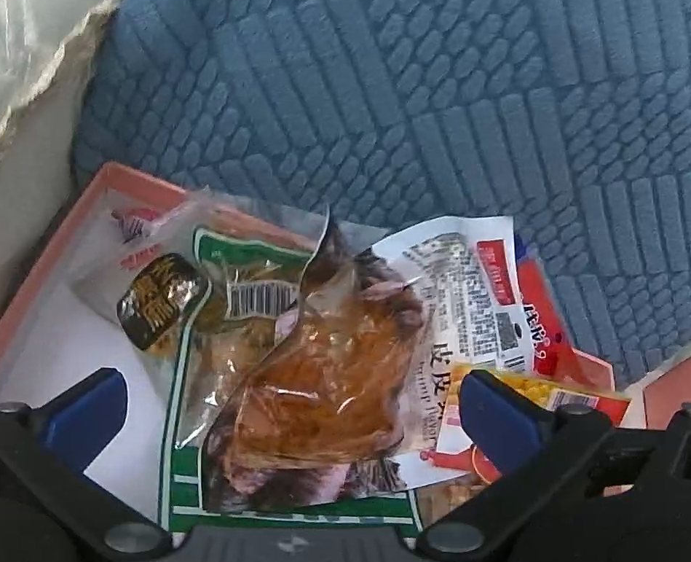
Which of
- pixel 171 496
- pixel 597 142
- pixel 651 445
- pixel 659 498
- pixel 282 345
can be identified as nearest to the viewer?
pixel 659 498

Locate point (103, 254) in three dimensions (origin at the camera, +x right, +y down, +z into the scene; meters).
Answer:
(-0.116, -0.012, 0.245)

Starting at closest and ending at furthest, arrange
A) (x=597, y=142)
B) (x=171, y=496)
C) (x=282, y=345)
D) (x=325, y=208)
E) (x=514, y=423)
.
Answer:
(x=514, y=423) < (x=171, y=496) < (x=282, y=345) < (x=597, y=142) < (x=325, y=208)

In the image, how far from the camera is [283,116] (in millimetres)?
228

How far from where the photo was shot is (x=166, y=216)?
247mm

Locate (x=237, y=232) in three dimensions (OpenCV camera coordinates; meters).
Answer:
(-0.052, -0.023, 0.256)

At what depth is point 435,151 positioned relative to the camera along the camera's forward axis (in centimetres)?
23.7

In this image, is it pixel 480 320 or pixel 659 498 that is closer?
pixel 659 498

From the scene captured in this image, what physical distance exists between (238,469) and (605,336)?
236 millimetres

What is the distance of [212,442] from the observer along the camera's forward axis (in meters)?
0.177

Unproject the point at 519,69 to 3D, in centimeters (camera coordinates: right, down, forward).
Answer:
(7.2, -8.4, 20.3)

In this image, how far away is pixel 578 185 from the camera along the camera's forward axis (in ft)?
0.788

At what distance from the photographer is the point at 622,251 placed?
264 mm

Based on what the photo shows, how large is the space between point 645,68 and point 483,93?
7.3 cm

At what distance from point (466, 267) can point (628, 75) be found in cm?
11.1

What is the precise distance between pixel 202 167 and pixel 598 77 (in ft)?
0.608

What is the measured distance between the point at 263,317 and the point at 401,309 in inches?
2.12

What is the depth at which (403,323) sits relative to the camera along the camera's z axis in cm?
21.3

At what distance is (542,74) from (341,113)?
0.088 metres

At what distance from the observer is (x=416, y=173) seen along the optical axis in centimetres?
24.6

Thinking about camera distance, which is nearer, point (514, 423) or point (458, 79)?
point (514, 423)

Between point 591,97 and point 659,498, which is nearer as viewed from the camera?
point 659,498

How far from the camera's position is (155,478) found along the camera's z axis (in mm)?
207
